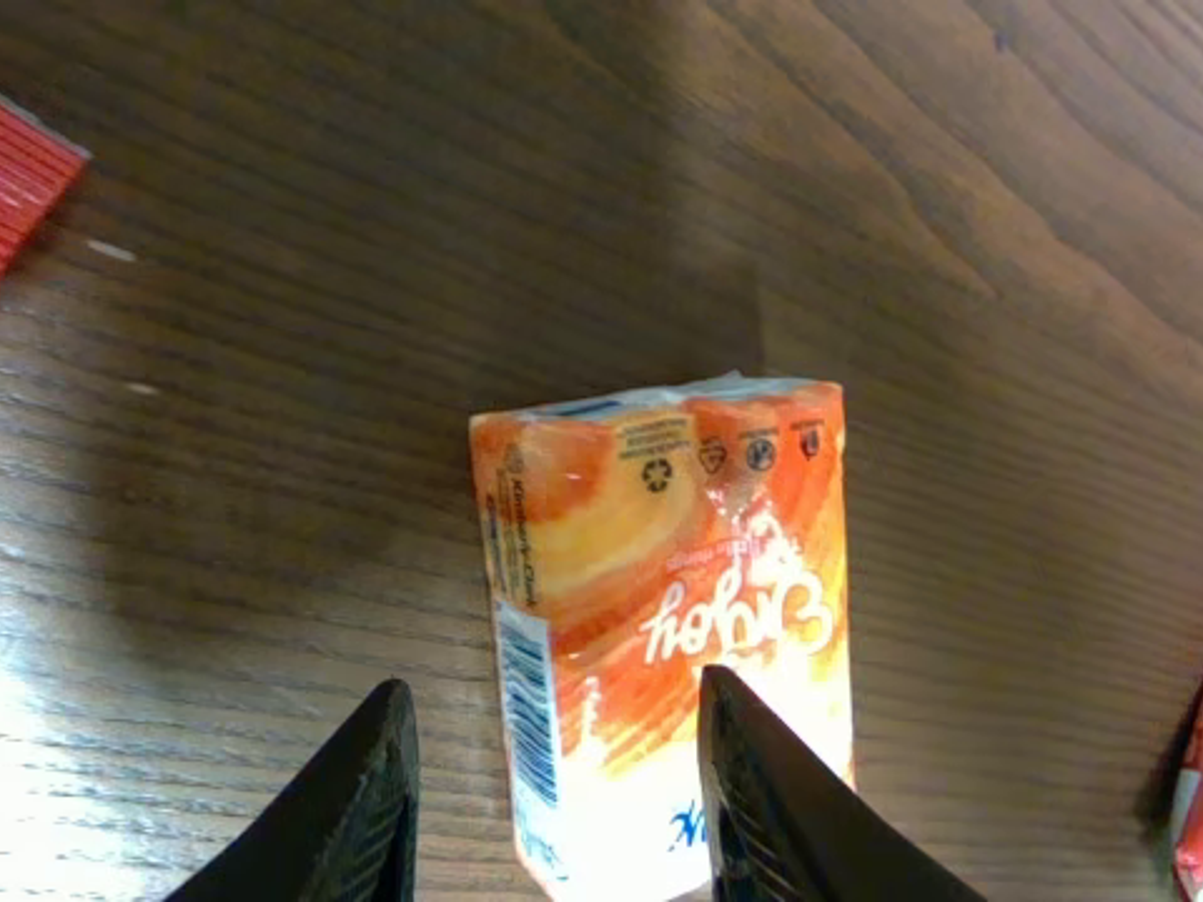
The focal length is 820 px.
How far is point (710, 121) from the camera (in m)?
0.14
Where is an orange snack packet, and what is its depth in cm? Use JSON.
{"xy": [660, 489], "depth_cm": 10.9}
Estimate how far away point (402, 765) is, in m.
0.09
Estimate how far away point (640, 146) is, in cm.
13.4
